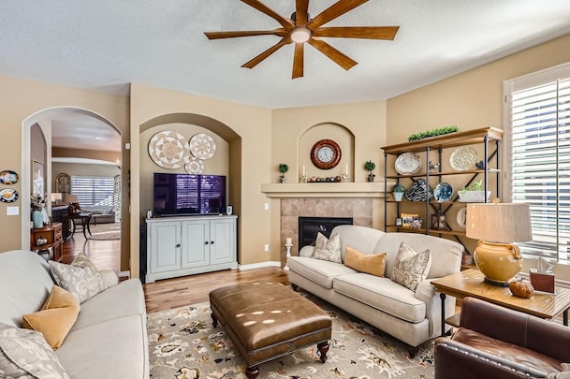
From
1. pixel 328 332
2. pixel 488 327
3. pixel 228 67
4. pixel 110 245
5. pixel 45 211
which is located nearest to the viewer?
pixel 488 327

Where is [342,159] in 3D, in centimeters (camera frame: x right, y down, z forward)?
(102, -53, 480)

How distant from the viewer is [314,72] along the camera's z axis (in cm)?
347

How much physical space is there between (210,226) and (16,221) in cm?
256

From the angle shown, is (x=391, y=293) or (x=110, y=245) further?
(x=110, y=245)

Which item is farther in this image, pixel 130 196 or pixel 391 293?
pixel 130 196

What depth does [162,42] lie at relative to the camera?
2720mm

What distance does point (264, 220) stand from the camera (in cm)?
495

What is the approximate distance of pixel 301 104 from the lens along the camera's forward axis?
476 centimetres

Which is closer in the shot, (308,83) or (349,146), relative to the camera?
(308,83)

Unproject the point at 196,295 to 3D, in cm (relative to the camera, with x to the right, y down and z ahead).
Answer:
(-118, 141, 348)

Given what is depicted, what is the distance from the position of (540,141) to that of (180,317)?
13.8 feet

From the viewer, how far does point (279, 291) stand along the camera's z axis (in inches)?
96.2

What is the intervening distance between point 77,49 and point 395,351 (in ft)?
14.1

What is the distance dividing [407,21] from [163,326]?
3716mm

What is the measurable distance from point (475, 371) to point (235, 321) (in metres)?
1.47

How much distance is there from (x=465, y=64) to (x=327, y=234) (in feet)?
10.1

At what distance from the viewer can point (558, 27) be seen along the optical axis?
2553 millimetres

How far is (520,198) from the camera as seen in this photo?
2.97 m

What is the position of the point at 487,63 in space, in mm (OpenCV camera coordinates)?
(2426, -1515, 3251)

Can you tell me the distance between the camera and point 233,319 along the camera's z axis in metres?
2.00

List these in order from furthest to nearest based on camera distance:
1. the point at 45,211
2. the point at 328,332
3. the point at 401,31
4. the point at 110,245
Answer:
the point at 110,245
the point at 45,211
the point at 401,31
the point at 328,332

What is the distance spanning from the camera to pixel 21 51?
287cm
